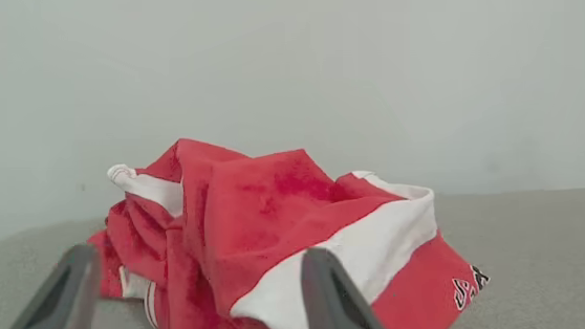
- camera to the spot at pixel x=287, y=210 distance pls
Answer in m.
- 0.276 metres
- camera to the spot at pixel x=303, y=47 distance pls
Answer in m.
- 0.721 metres
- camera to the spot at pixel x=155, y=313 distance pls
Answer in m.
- 0.280 metres
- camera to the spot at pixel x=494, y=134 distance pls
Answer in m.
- 0.975 metres
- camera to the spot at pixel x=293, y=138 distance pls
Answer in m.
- 0.776 metres
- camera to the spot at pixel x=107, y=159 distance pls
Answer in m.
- 0.646 metres
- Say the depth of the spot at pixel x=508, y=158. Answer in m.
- 1.026 metres
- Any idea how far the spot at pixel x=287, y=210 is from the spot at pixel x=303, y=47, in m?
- 0.480 metres
